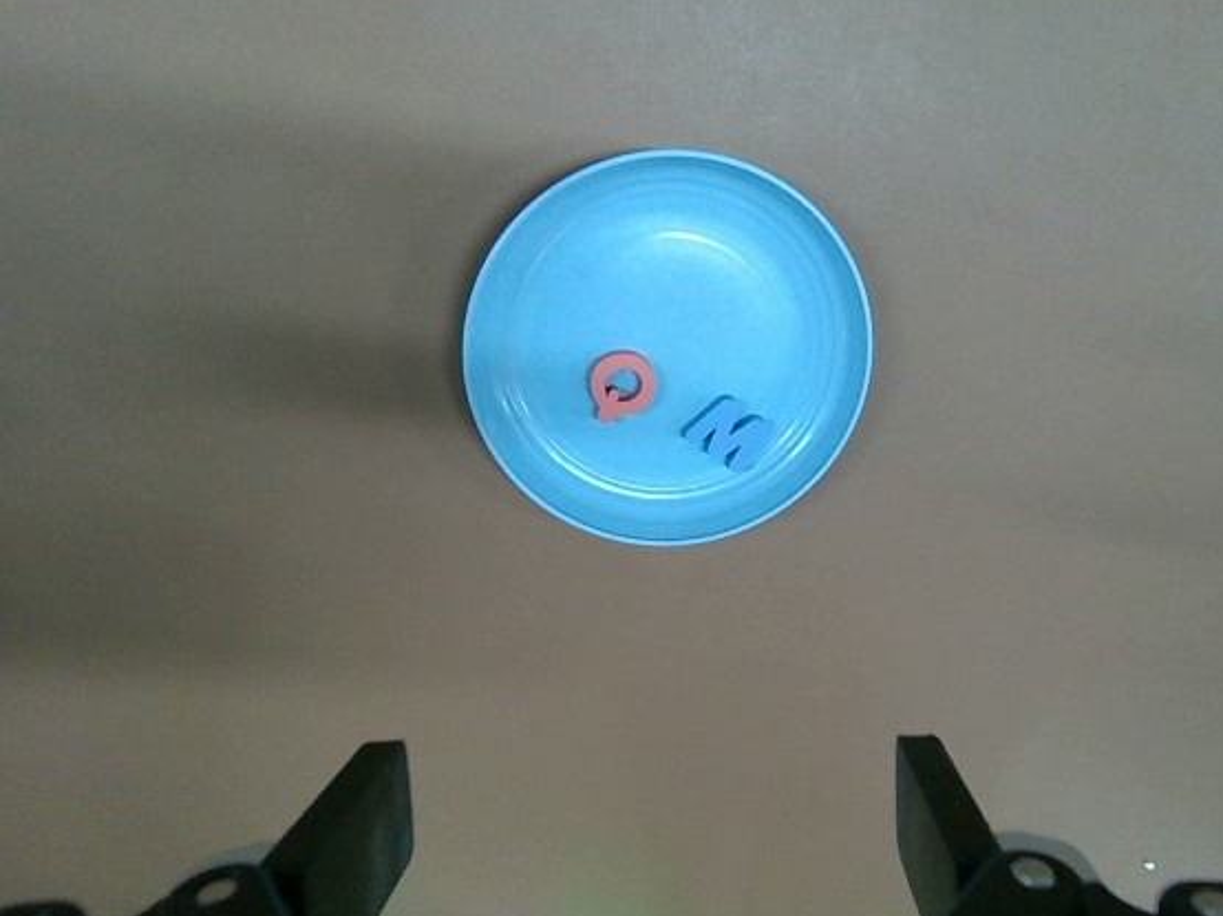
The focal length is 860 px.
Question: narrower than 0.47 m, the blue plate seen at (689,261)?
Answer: yep

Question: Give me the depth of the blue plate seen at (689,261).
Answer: 41.5 cm

